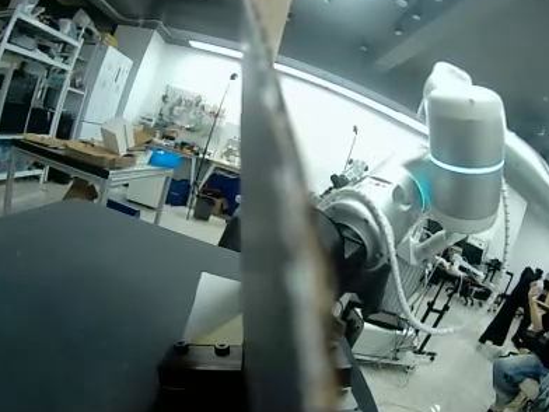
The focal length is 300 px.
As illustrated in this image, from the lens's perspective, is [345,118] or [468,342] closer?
[468,342]

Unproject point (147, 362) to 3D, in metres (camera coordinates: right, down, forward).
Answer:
(-0.138, 0.173, 0.272)

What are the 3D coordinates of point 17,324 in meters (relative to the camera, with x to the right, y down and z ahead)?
(-0.284, 0.131, 0.214)

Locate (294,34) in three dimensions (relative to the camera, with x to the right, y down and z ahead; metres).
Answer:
(0.361, -2.711, 4.099)

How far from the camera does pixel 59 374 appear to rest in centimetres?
19.1

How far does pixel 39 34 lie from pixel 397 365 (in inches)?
166.19

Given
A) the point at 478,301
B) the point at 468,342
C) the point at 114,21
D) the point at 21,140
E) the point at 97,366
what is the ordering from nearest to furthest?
the point at 97,366 < the point at 21,140 < the point at 468,342 < the point at 114,21 < the point at 478,301

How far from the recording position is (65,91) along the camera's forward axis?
8.224 feet

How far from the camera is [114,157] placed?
1.245 meters

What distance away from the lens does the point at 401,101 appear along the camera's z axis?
451.8 centimetres

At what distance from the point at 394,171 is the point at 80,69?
12.520 feet

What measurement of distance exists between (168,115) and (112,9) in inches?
79.78

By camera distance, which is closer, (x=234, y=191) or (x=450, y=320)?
(x=450, y=320)

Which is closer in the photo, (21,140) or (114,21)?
(21,140)

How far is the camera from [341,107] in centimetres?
463.6

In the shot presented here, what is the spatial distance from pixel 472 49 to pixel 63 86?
490.5 centimetres

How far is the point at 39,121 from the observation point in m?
2.298

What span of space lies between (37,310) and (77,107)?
11.684ft

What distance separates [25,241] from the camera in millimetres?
373

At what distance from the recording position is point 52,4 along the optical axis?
2575mm

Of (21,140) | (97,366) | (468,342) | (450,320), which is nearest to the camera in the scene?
(97,366)

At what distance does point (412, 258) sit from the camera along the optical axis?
1775mm

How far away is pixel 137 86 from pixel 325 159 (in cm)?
316.0
